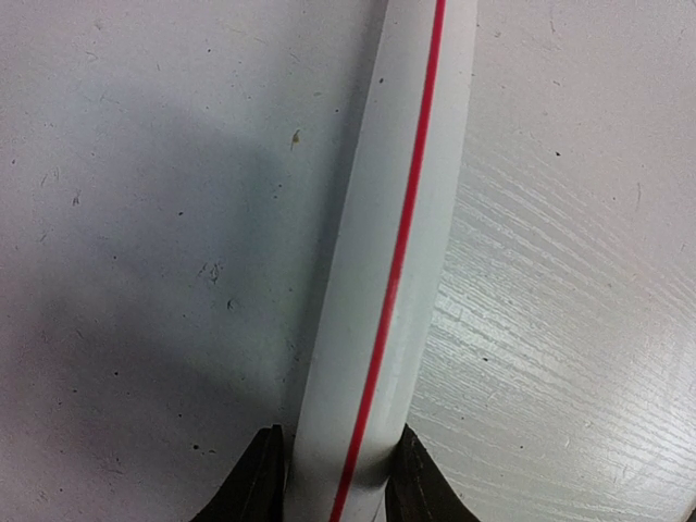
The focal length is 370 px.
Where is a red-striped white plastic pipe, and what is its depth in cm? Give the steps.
Position in the image: (399, 200)
Edge pixels: (335, 250), (439, 272)
Apparent size = √((439 − 335)² + (272 − 250)²) = 106 px
Real size ≈ 2.7 cm
Distance = focal length × real size / apparent size = 370 × 2.7 / 106 = 9.4 cm
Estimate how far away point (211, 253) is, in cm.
9.6
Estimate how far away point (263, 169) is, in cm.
9.7
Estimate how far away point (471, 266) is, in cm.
9.6
